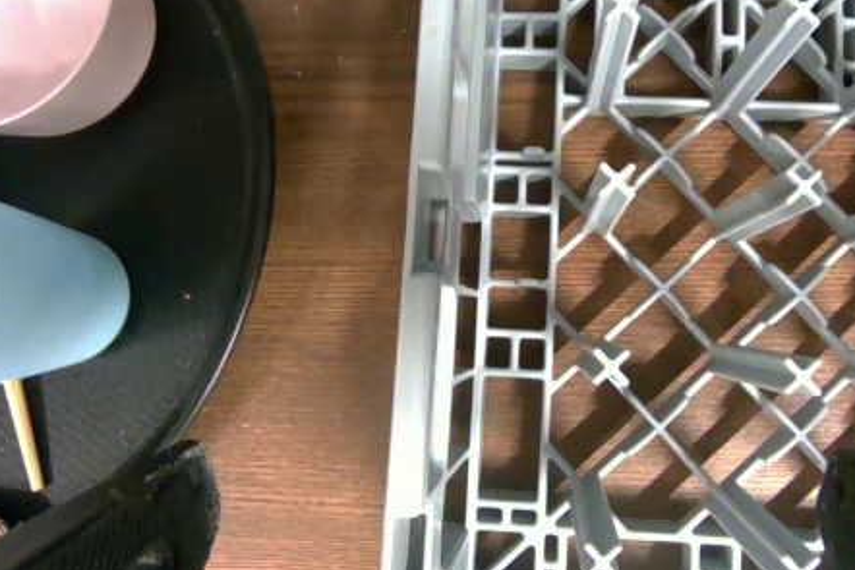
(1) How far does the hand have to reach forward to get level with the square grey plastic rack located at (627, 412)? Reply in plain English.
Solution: Ignoring sideways offset, the square grey plastic rack located at (627, 412) is ahead of the fingertips along the gripper's axis by 14.1 centimetres.
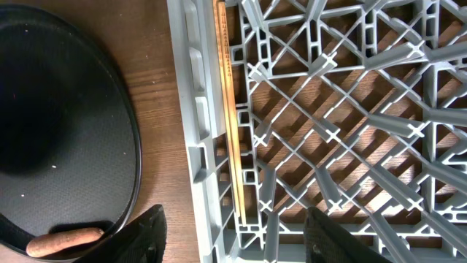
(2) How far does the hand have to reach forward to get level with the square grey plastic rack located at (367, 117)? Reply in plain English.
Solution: Ignoring sideways offset, the square grey plastic rack located at (367, 117) is ahead of the fingertips along the gripper's axis by 15.1 centimetres.
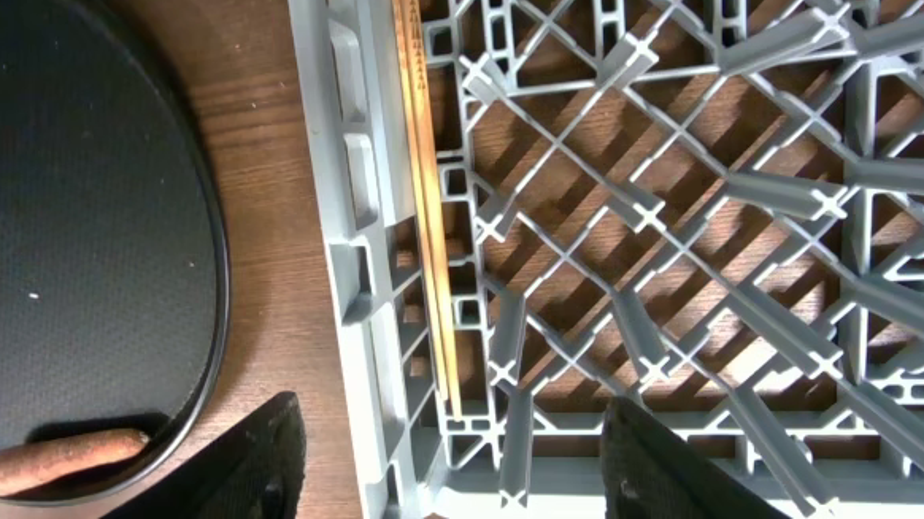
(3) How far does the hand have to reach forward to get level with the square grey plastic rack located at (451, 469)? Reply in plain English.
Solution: Ignoring sideways offset, the square grey plastic rack located at (451, 469) is ahead of the fingertips along the gripper's axis by 13.5 centimetres.
